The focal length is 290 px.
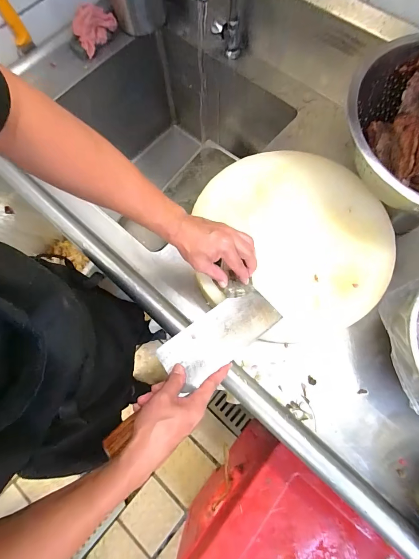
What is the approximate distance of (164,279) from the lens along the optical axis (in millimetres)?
637

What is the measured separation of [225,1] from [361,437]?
0.956 metres

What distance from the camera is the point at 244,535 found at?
25.69 inches

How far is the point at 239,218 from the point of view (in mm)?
563

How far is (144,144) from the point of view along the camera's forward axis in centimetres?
110.5

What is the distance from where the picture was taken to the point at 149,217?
1.313 ft

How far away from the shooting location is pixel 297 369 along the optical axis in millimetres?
535

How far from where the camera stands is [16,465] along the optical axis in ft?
0.895

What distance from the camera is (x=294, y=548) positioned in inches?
25.60

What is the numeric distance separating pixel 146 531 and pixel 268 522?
698 mm

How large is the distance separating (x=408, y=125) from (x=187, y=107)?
735mm

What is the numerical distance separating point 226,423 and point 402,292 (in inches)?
36.90

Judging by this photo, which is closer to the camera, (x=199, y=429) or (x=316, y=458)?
(x=316, y=458)

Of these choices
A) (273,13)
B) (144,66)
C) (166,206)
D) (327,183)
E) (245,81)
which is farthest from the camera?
(144,66)

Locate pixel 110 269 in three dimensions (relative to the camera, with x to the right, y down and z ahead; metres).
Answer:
(-0.197, -0.021, 0.581)

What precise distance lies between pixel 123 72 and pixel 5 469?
0.993 m

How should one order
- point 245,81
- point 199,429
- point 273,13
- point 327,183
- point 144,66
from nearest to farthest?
point 327,183 → point 273,13 → point 245,81 → point 144,66 → point 199,429

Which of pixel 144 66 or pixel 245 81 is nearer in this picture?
pixel 245 81

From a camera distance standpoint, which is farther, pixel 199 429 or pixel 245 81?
pixel 199 429

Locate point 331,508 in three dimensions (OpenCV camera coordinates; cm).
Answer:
(28.0, 52.4, 67.0)

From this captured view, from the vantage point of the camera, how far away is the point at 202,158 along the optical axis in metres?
0.959

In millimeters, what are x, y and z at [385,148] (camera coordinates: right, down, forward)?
(298, -221, 494)

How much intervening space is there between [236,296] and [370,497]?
14.36 inches
